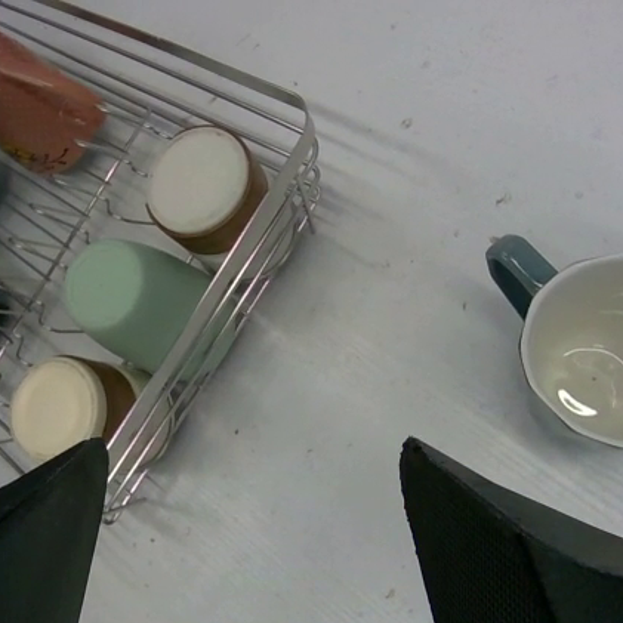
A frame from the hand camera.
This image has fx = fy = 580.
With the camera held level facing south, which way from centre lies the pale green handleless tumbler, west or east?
east
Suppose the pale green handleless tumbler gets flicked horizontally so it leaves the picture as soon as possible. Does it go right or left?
left
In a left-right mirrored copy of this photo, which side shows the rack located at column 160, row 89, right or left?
right
